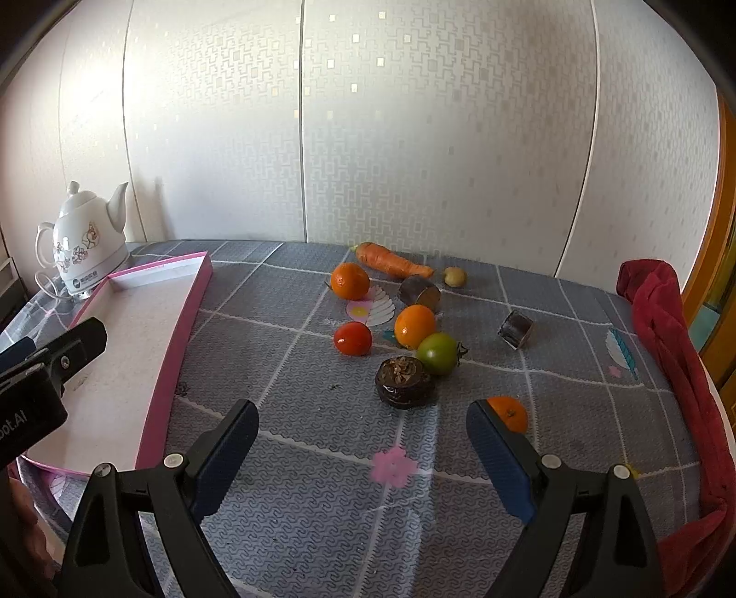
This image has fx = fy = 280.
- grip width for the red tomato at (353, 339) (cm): 3.2
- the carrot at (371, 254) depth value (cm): 33.8
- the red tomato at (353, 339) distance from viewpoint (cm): 23.0
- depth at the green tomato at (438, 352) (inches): 8.3
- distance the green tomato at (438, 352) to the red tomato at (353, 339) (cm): 6.8
